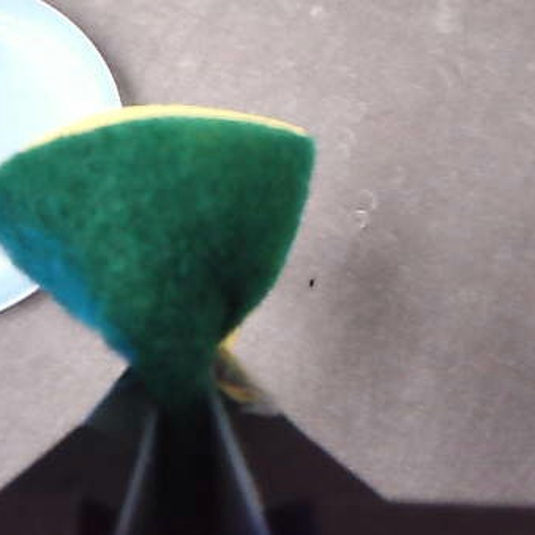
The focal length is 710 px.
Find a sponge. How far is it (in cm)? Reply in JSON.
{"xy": [150, 215], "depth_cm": 10.0}
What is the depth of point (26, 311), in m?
0.352
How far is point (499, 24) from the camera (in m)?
0.422
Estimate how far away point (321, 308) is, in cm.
35.5
